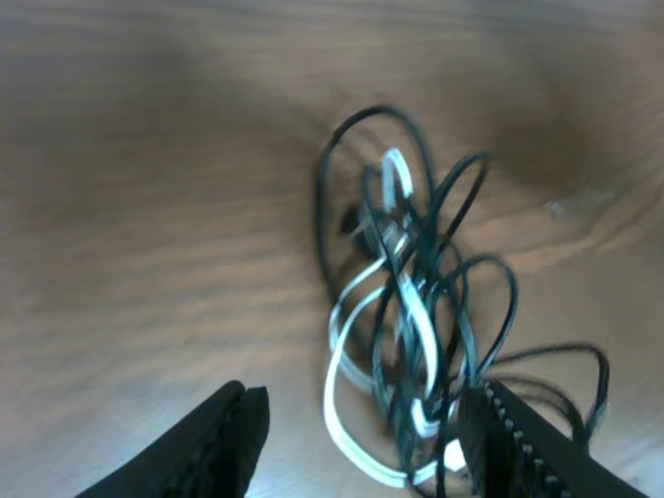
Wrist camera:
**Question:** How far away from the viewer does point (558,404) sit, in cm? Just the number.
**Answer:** 31.1

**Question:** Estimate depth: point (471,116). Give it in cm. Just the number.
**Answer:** 32.3

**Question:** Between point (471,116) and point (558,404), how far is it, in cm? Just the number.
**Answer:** 21.8

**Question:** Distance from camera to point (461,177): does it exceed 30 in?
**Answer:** No

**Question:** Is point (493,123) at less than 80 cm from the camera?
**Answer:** Yes

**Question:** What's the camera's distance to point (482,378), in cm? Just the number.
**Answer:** 29.1

